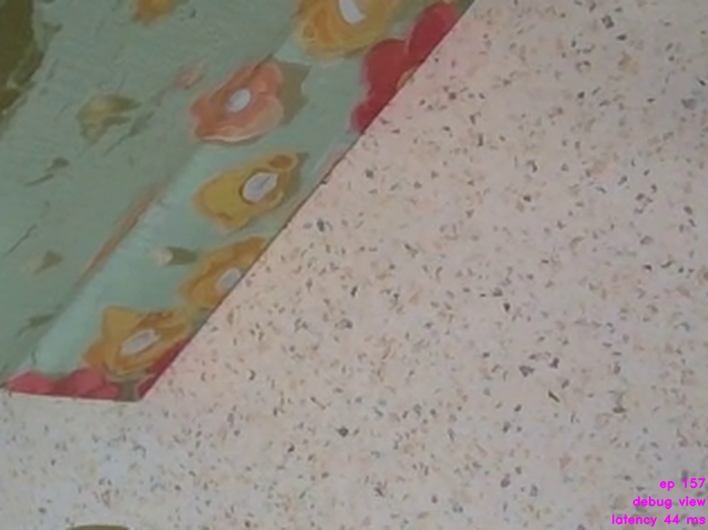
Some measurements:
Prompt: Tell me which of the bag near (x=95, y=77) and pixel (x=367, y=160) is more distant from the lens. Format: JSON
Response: {"value": "pixel (x=367, y=160)"}

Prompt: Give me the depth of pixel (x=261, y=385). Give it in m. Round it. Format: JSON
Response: {"value_m": 0.33}

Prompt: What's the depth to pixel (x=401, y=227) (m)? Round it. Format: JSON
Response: {"value_m": 0.30}

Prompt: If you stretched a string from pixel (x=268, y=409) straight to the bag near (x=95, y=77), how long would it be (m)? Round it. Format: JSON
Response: {"value_m": 0.14}

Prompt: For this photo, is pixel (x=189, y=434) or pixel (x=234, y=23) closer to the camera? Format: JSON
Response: {"value": "pixel (x=234, y=23)"}

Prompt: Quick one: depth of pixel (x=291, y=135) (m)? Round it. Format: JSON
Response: {"value_m": 0.30}

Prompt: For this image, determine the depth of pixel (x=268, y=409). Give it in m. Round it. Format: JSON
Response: {"value_m": 0.33}

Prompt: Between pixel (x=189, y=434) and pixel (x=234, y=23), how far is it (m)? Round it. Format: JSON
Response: {"value_m": 0.16}

